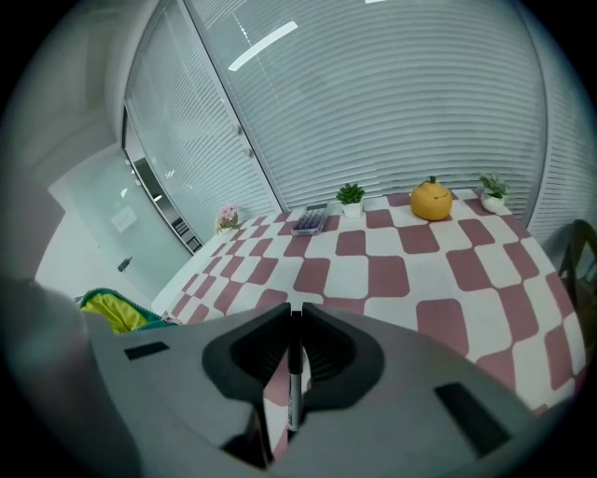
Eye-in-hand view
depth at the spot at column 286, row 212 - 587 mm
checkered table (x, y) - column 392, row 275
